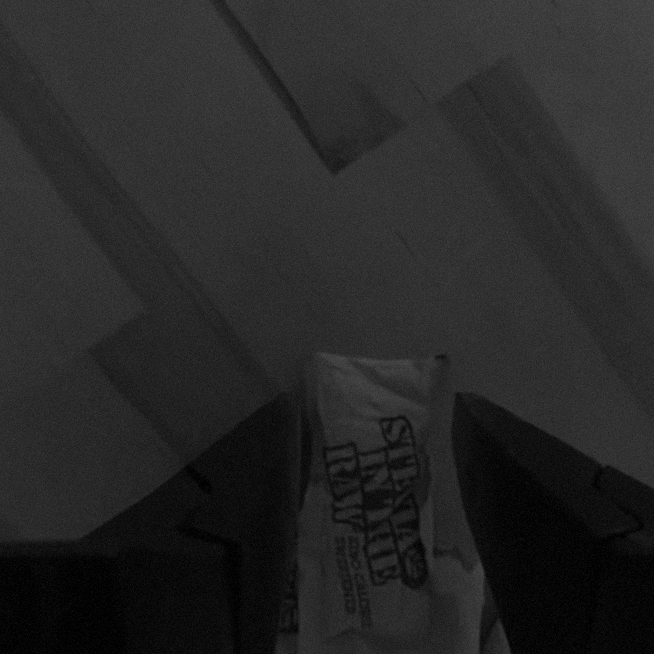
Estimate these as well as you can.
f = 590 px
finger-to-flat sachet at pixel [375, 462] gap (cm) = 0.8
